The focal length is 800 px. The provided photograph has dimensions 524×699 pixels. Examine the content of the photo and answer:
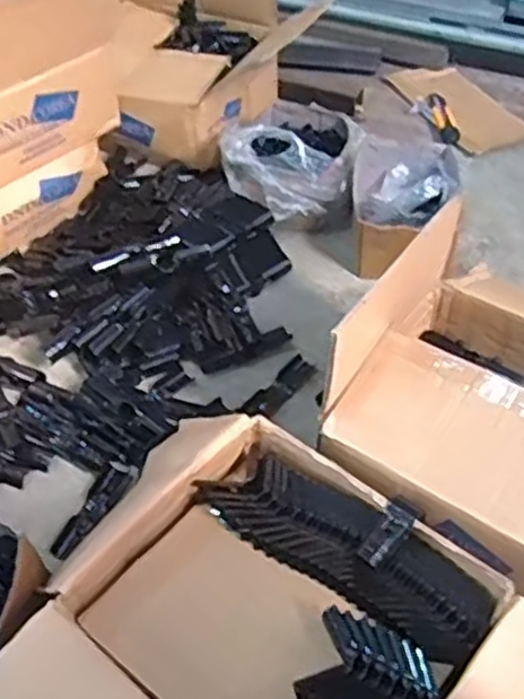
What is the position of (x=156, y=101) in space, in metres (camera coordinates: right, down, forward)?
(-0.168, -0.391, 1.291)

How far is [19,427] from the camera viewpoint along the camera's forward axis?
0.99 metres

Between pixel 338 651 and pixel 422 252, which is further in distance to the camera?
pixel 422 252

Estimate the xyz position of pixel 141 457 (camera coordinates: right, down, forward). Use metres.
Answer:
(-0.145, 0.132, 0.965)

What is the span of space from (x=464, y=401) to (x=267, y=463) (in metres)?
0.21

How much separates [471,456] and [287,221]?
0.55 m

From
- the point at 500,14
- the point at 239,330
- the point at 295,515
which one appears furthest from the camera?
the point at 500,14

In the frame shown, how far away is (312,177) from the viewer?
1.20m

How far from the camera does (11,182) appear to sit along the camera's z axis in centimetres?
114.7

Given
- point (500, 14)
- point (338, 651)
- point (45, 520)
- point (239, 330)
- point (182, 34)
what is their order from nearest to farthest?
point (338, 651)
point (45, 520)
point (239, 330)
point (182, 34)
point (500, 14)

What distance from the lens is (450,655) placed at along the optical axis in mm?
709

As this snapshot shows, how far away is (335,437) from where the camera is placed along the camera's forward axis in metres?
0.82

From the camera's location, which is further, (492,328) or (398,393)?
(492,328)

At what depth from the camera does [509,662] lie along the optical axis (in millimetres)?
681

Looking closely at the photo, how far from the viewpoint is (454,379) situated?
2.706 feet

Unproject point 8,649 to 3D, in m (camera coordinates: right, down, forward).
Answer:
(-0.218, 0.259, 0.681)

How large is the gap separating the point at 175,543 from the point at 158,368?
30.1 cm

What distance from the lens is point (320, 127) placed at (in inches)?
51.91

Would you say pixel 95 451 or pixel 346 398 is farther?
pixel 95 451

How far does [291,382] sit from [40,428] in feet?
1.06

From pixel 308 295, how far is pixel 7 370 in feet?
1.40

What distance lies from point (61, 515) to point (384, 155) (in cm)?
72.8

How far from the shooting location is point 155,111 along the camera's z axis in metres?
1.27
